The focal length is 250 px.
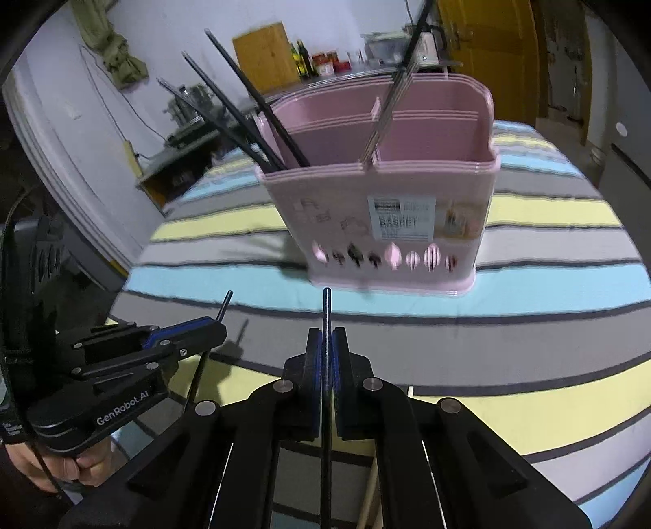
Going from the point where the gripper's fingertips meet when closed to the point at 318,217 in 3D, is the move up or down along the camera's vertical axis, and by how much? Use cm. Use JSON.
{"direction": "up", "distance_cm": 7.3}

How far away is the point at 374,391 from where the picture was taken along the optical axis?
73mm

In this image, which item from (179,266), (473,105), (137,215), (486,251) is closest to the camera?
(473,105)

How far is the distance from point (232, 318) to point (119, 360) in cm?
13.3

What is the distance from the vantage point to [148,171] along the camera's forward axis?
3.439ft

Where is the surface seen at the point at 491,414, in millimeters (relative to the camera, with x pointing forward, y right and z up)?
(116, 109, -92)

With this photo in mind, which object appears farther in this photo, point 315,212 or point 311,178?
point 315,212

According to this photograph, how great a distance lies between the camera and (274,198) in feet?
0.52

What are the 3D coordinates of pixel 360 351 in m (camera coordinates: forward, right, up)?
(0.174, 0.026, -0.057)

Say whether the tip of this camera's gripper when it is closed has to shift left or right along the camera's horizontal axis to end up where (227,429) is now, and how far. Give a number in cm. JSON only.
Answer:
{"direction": "left", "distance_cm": 3.0}

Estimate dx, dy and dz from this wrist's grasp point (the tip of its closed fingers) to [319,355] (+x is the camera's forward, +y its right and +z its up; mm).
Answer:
(-33, -3, 4)

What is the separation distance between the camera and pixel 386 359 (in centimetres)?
16.5

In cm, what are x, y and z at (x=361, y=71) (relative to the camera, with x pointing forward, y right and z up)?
(95.1, 18.8, 102.1)

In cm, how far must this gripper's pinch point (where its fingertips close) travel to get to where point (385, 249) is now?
7.7

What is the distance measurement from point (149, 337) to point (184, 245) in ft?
0.78

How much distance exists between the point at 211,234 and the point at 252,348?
0.20 metres

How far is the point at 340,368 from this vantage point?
87 mm

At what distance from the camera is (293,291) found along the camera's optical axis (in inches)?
8.85

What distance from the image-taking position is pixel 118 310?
0.991 ft

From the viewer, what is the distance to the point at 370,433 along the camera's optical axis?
64mm

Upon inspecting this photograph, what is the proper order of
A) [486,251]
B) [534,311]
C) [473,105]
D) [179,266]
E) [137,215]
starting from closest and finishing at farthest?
[473,105]
[534,311]
[486,251]
[179,266]
[137,215]

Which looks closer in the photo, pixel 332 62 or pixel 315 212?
pixel 315 212

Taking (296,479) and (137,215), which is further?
(137,215)

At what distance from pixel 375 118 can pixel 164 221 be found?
1.463ft

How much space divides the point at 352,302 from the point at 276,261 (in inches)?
3.82

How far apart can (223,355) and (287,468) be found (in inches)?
4.51

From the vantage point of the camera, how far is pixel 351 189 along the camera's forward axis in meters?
0.13
